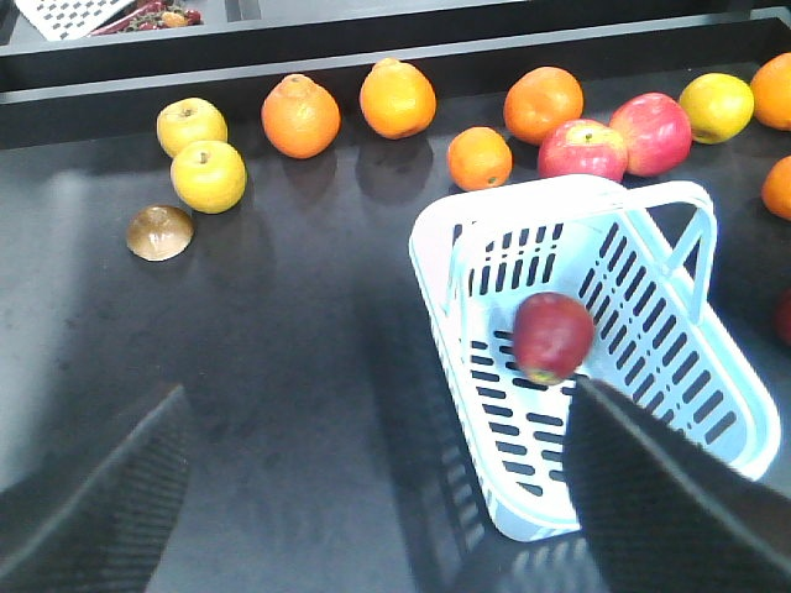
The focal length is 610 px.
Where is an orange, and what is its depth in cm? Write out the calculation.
Position in the image: (300, 114)
Endpoints: (272, 89), (327, 144)
Span in the image = √((327 - 272)² + (144 - 89)²) = 78 px
True span ≈ 9.0 cm
Distance = focal length · true span / span in the image = 610 · 9.0 / 78 = 70.4 cm
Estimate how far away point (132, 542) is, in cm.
8.2
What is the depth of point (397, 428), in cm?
55.0
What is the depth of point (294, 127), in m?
0.72
